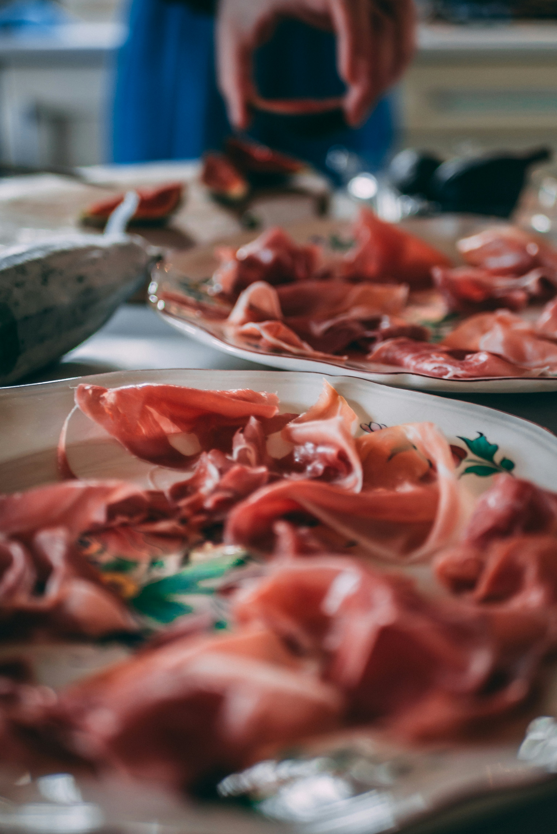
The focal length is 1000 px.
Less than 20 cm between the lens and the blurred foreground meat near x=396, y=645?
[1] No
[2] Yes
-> 1
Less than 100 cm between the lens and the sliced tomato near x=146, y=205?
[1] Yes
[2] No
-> 1
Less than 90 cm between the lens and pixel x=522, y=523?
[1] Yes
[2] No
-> 1
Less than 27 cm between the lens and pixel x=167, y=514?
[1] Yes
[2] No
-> 2
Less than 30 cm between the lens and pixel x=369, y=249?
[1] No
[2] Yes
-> 1
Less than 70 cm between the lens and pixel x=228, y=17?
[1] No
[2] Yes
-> 1
